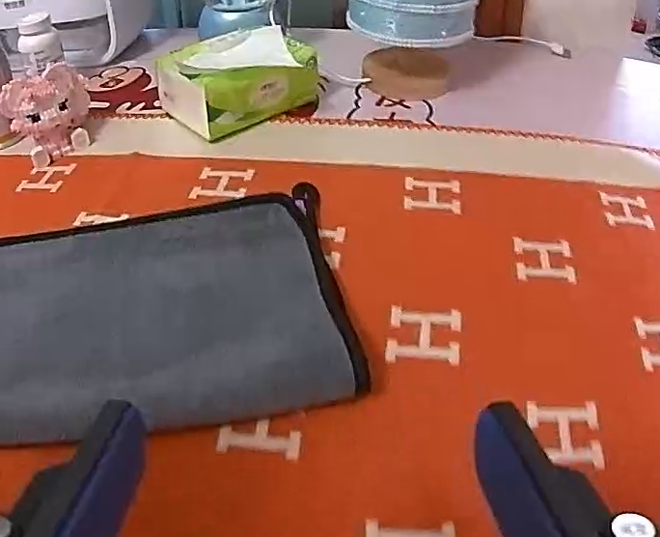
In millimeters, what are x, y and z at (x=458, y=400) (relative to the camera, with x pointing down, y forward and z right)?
(77, 335, 76)

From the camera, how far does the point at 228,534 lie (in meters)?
0.28

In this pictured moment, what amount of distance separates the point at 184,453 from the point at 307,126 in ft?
1.14

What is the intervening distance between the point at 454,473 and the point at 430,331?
0.329ft

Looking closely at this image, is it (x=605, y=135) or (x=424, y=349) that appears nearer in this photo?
(x=424, y=349)

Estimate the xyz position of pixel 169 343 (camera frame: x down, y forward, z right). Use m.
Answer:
(0.045, 0.345, -0.096)

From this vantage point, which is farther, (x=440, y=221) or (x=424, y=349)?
(x=440, y=221)

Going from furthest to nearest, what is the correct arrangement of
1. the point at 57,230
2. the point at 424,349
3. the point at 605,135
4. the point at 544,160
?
1. the point at 605,135
2. the point at 544,160
3. the point at 57,230
4. the point at 424,349

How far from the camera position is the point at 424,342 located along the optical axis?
0.37 metres

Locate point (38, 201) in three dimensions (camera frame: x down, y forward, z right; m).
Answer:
(-0.058, 0.471, -0.255)

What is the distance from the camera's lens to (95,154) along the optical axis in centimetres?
52.4

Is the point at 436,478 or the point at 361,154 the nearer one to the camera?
the point at 436,478

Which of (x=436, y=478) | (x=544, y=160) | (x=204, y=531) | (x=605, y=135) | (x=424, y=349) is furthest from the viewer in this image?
(x=605, y=135)

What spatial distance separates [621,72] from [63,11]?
70.3 centimetres

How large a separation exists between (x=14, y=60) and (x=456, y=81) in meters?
0.49

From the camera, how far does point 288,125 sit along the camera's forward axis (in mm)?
556

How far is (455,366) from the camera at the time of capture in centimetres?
35.2

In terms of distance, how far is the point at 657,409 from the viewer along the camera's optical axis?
1.061ft

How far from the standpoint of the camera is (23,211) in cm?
46.2

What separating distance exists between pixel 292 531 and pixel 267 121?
0.40m

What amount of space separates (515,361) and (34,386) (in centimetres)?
29.4

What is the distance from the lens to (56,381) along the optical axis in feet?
1.05

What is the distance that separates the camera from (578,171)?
50.4 centimetres
